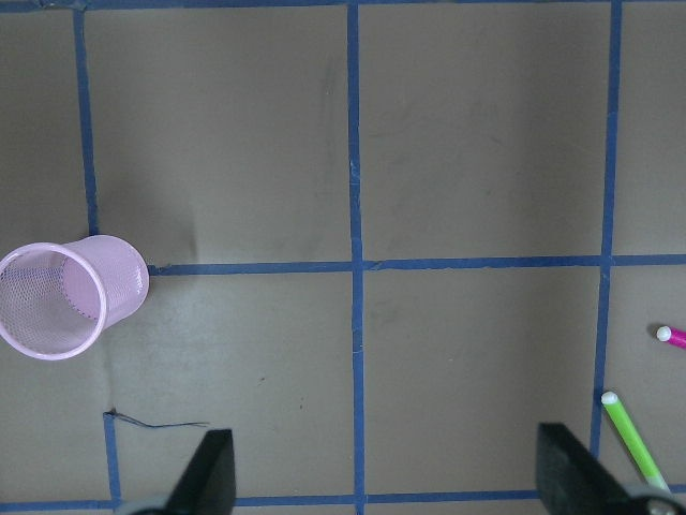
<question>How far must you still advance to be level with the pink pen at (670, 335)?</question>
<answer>31.0cm.</answer>
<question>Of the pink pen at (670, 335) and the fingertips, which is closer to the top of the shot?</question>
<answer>The pink pen at (670, 335).</answer>
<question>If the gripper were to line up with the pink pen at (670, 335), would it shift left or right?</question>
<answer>Right.</answer>
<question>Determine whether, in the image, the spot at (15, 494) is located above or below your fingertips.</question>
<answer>Below.</answer>
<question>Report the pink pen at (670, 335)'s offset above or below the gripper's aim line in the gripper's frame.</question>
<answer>Down by 5.1cm.</answer>
